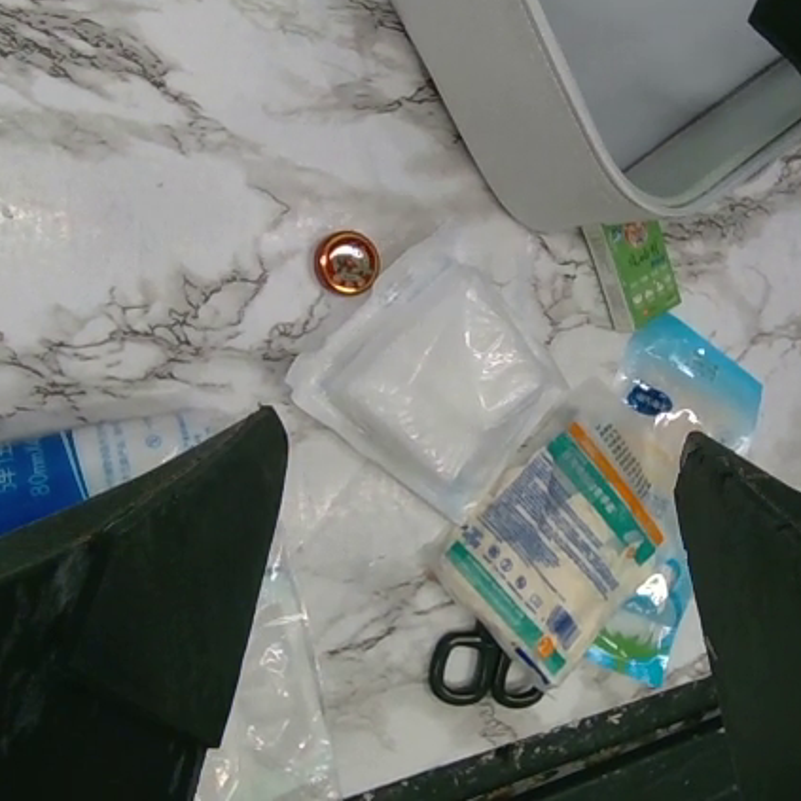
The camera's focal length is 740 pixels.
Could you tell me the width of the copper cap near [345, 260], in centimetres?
2.6 cm.

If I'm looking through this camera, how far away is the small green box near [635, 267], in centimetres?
36.0 cm.

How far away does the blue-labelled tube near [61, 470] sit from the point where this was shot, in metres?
0.230 m.

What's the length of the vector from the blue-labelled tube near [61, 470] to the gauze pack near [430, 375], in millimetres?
133 mm.

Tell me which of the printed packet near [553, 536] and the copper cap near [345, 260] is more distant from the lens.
The printed packet.

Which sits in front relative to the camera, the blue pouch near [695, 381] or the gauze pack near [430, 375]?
The gauze pack.

